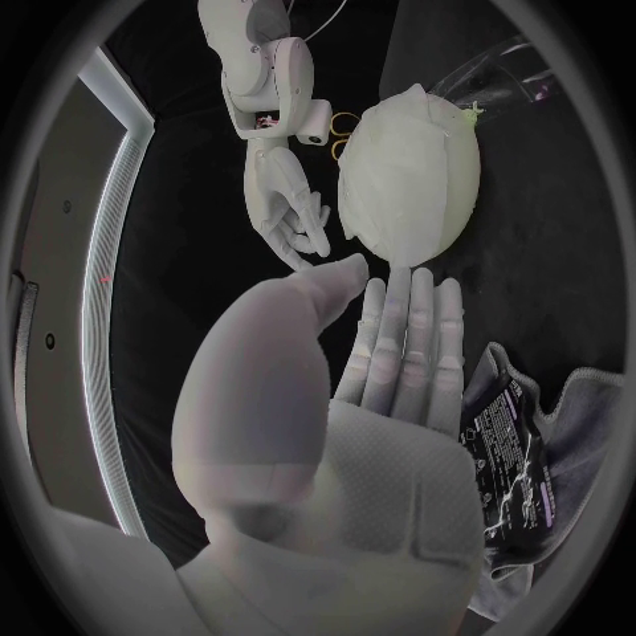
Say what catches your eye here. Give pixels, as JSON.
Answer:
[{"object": "balloon", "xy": [444, 199]}]

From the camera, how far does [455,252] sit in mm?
193

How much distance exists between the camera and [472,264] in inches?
6.62

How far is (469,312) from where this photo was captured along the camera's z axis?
0.566ft

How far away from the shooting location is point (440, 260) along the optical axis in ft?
0.718

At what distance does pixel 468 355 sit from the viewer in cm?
17.1

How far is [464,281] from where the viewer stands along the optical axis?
7.13 inches

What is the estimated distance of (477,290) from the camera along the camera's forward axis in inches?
6.36

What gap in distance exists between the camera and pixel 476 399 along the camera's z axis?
14.3 cm
